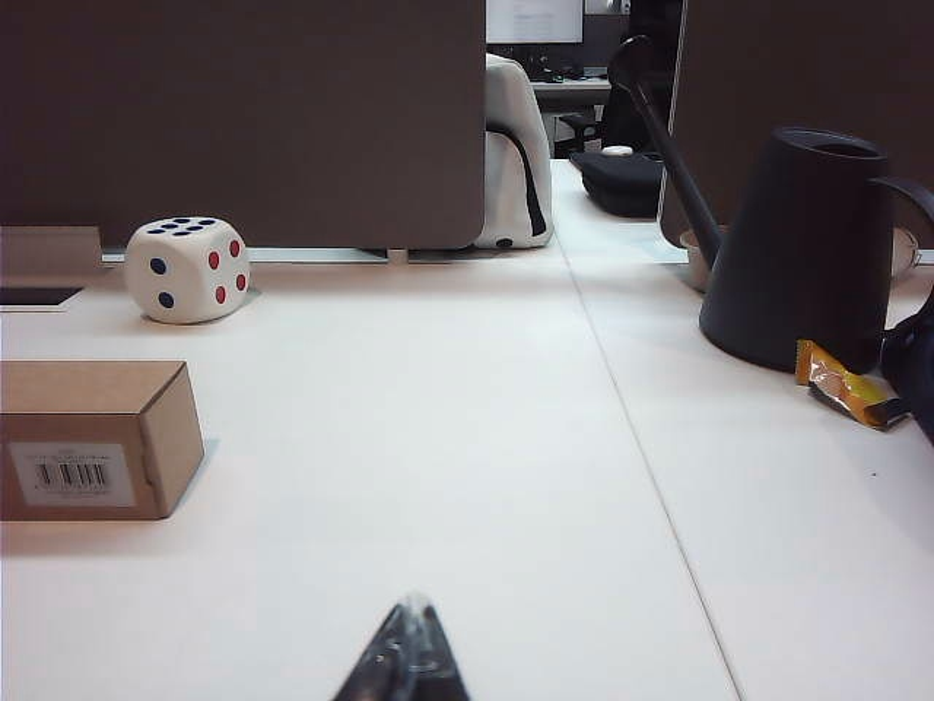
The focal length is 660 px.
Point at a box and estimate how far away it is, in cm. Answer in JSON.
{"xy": [98, 434], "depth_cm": 34.3}
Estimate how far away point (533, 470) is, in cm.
40.7
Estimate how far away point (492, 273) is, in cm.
74.7
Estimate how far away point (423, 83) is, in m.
0.68
